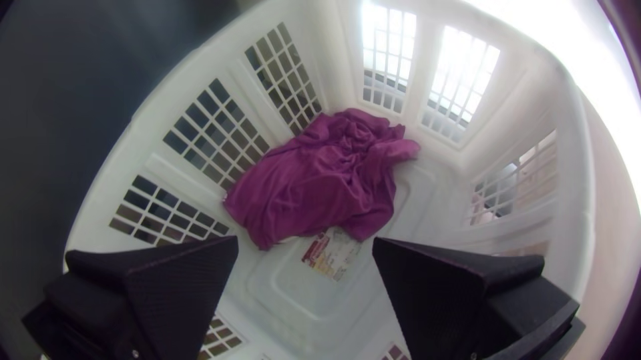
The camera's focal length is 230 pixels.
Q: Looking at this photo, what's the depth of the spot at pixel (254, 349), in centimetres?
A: It's 23.4 centimetres away.
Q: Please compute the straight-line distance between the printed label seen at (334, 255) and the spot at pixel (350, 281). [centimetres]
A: Estimated: 4.4 centimetres.
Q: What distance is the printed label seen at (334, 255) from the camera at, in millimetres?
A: Maybe 309 millimetres.
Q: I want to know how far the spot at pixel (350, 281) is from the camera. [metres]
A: Looks like 0.292 metres.
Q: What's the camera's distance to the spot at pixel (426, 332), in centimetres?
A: Approximately 6.0 centimetres.
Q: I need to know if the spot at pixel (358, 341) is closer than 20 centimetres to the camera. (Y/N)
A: N
